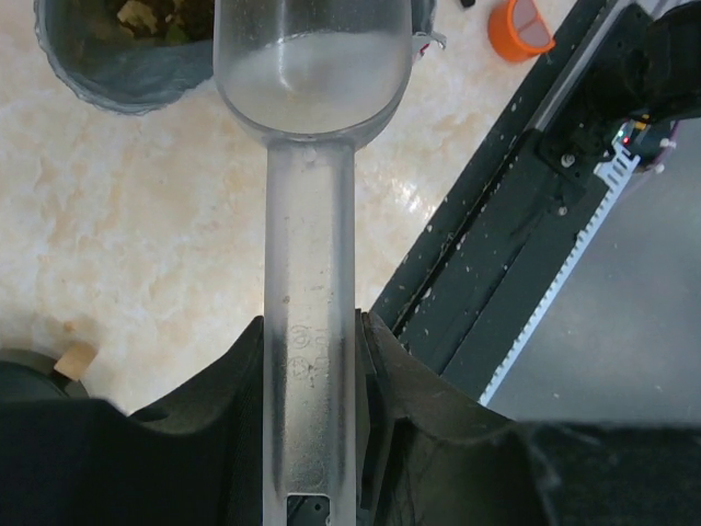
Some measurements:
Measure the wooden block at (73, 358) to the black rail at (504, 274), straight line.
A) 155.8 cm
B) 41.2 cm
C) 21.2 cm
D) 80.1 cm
B
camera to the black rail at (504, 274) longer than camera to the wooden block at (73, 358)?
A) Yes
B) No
A
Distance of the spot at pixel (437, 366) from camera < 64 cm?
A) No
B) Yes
B
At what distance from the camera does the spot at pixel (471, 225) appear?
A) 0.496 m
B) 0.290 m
A
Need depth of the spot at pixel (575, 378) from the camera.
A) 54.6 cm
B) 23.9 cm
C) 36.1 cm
A
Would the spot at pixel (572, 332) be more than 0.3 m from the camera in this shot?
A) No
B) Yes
B
